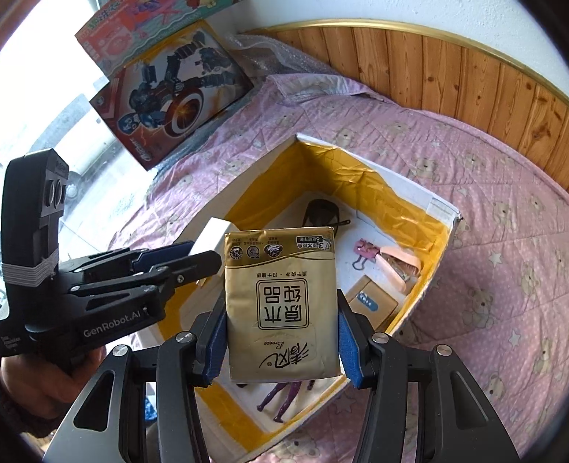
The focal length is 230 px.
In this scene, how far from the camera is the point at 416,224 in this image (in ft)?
0.750

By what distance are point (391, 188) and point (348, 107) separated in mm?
368

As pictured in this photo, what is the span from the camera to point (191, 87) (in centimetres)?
54.0

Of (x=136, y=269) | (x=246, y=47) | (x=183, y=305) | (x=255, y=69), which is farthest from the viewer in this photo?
(x=255, y=69)

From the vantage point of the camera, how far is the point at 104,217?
528mm

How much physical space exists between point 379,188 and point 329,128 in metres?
0.285

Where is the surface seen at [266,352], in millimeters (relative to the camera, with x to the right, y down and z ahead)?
(-8, 53, 89)

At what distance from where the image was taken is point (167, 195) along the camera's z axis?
48.8cm

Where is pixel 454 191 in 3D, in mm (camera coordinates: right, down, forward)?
(291, -70, 302)

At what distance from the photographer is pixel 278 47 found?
506 millimetres

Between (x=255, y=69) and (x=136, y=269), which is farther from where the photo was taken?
(x=255, y=69)

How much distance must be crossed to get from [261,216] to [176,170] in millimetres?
327

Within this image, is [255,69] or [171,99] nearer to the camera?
[171,99]

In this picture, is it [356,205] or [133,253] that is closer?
[133,253]

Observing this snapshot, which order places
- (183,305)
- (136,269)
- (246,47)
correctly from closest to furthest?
1. (136,269)
2. (183,305)
3. (246,47)

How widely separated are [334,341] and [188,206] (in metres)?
0.432

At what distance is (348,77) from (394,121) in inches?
8.32

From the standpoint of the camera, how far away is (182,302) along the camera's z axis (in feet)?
0.958

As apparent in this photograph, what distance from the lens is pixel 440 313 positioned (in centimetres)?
22.0

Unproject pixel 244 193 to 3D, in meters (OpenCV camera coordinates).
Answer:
(-0.050, -0.048, 0.279)

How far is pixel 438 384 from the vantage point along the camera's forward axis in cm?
4.7

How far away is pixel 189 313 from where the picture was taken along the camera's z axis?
0.302m

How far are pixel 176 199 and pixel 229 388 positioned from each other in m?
0.401
